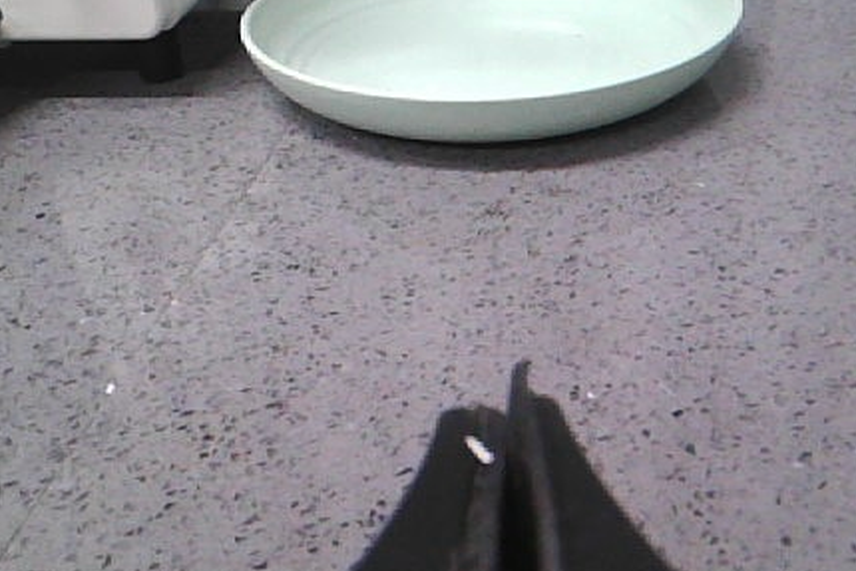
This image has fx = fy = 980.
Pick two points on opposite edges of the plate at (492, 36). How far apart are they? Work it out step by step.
Physical span ≈ 18.1 cm
Edge pixels: (251, 55), (737, 23)
Span in pixels = √((737 − 251)² + (55 − 23)²) = 487 px
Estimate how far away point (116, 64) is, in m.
0.42
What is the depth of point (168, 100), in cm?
39.1
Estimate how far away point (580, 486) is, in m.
0.09
